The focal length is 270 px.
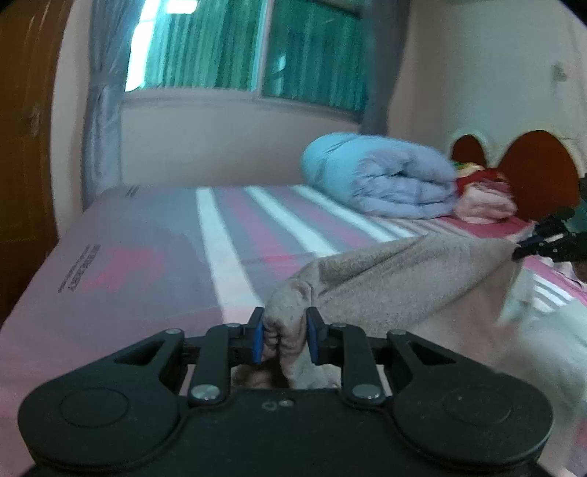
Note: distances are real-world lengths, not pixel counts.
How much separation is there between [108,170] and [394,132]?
1.904m

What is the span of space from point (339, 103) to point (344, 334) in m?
1.913

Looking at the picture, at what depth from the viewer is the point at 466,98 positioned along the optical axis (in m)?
1.327

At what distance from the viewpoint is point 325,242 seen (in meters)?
0.611

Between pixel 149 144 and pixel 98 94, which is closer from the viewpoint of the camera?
pixel 98 94

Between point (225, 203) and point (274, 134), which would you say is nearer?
point (225, 203)

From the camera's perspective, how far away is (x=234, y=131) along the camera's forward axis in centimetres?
139.9

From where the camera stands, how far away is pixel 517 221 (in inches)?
41.38

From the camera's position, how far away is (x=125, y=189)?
894 millimetres

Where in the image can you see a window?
(235,48)

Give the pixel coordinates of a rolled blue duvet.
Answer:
(382, 176)

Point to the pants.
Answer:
[404, 279]

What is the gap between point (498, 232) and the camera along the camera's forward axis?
0.938 metres

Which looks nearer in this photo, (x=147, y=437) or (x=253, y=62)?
(x=147, y=437)

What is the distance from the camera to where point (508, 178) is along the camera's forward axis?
3.704 ft

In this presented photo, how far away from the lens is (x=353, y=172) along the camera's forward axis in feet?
2.761

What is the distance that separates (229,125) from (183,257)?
114.6 cm

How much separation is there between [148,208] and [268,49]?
127.1 cm

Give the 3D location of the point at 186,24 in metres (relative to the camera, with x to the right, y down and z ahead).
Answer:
(-0.578, -1.277, 1.076)

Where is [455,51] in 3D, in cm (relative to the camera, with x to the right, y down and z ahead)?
(118.3, -139.7, 126.7)

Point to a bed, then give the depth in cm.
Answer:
[154,257], 45.8 cm

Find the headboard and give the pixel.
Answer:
(539, 176)
